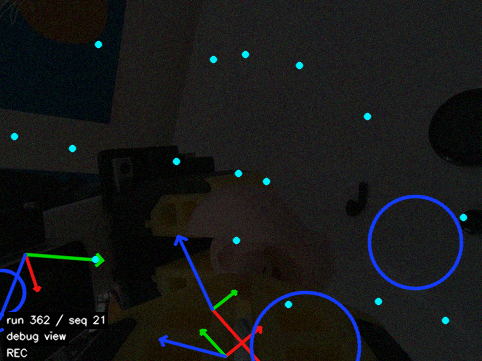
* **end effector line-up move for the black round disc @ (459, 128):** 13.9 centimeters right / 1.8 centimeters up.
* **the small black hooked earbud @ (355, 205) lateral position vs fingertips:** 10.0 centimeters right.
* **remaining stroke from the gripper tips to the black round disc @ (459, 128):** 11.6 centimeters.
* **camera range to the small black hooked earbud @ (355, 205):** 26.2 centimeters.
